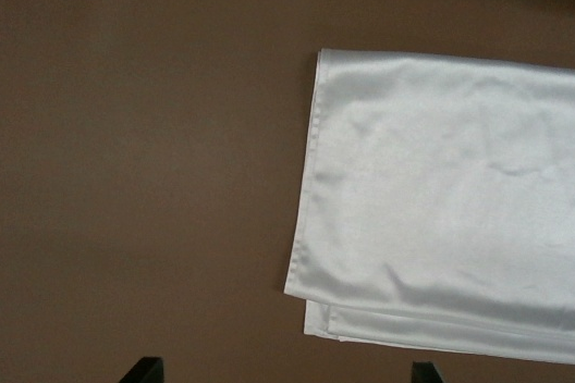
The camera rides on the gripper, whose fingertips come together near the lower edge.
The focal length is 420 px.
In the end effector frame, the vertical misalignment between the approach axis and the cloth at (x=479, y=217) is 36 millimetres up.
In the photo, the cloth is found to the right of the gripper.
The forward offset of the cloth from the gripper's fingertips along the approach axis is 363 millimetres.
